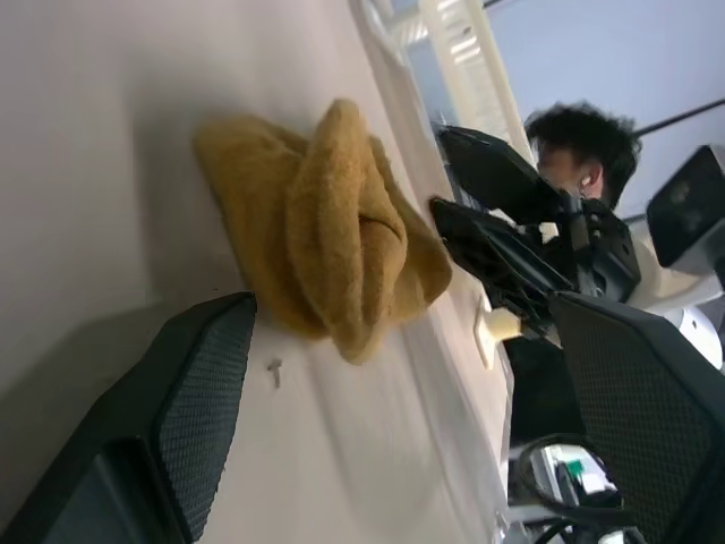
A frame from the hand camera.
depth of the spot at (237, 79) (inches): 5.7
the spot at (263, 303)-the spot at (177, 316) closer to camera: spot at (177, 316)
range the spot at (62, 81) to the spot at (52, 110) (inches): 0.3
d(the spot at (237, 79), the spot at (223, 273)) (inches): 2.9
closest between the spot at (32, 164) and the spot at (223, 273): spot at (32, 164)
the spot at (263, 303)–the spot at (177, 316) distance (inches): 1.1
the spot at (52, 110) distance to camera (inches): 3.1
